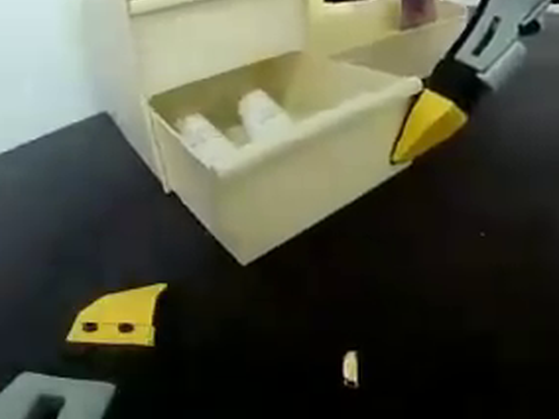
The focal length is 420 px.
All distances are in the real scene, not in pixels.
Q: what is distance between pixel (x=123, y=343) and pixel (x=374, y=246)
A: 5.0 inches
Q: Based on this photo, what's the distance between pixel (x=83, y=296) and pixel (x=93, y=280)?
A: 0.5 inches
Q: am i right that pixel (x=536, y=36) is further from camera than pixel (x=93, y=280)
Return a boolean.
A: True
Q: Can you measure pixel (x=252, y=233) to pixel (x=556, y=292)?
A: 5.2 inches
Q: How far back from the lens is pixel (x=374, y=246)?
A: 7.5 inches
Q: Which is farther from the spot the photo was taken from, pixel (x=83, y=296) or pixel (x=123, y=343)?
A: Pixel (x=83, y=296)
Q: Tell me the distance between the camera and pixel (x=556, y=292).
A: 5.4 inches
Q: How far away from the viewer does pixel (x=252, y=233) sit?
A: 7.6 inches
